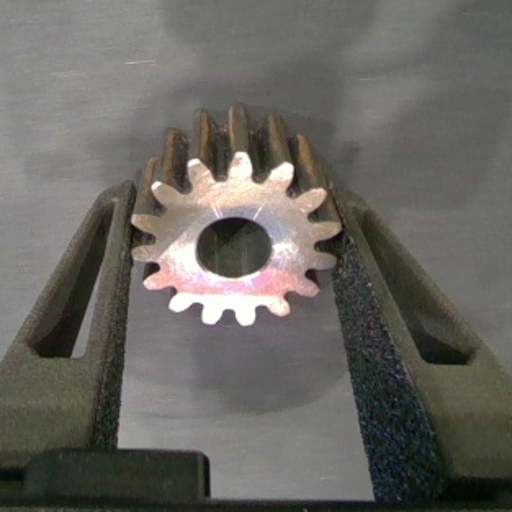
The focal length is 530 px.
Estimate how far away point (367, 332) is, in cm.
9.1
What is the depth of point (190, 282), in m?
0.116
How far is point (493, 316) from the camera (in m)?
0.140
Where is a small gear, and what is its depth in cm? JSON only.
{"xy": [233, 198], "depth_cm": 10.3}
